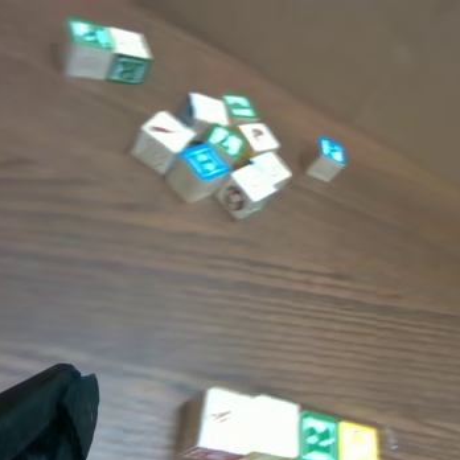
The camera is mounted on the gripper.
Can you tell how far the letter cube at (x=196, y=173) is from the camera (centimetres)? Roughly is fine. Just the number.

32

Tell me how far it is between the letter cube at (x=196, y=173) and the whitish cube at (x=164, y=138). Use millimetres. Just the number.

35

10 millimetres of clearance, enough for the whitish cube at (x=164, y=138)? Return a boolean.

False

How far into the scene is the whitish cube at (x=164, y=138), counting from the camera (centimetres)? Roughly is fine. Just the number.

32

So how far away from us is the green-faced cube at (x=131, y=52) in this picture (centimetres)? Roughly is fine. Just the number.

35

